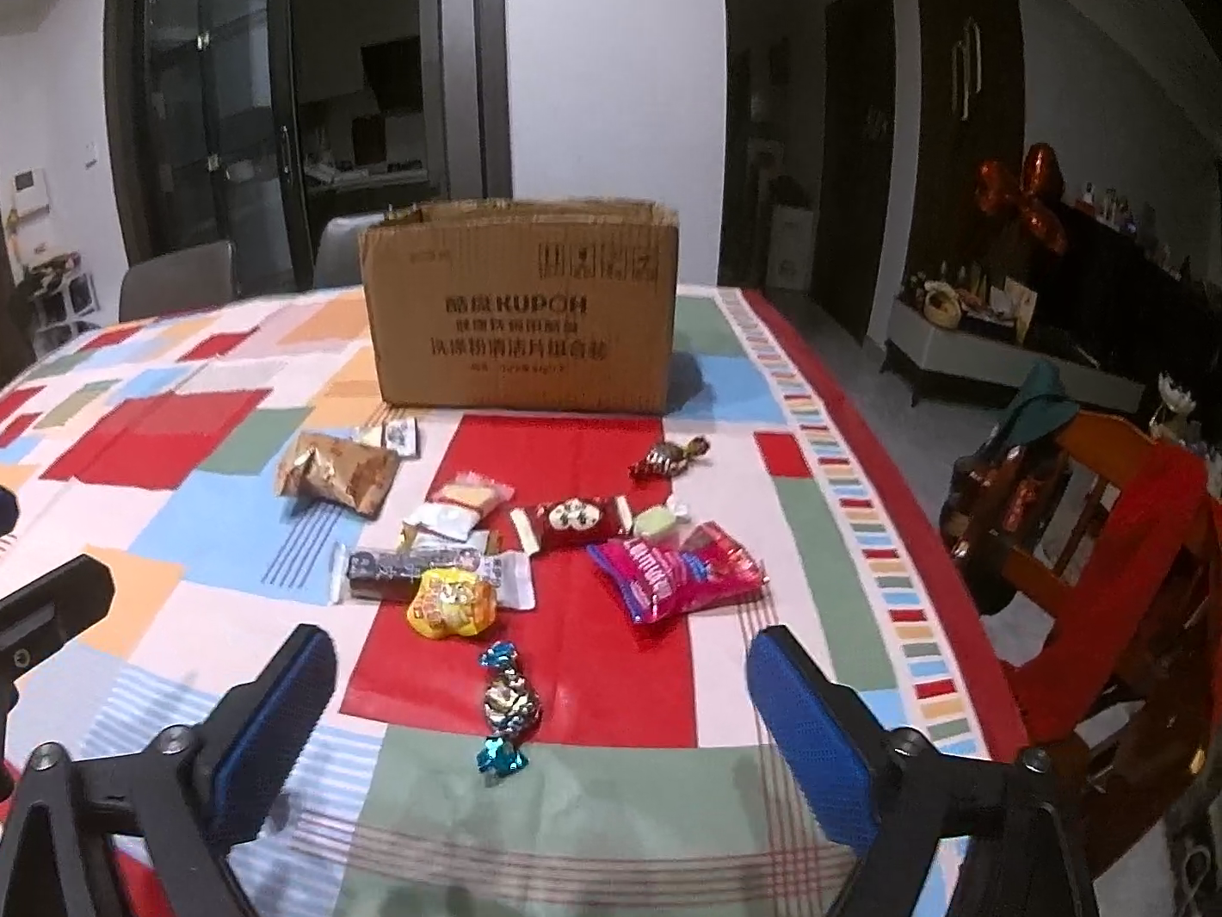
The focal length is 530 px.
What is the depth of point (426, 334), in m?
0.391
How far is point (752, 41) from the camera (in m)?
2.595
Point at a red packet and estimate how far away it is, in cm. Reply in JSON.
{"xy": [574, 523], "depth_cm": 29.0}
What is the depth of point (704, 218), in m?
1.339
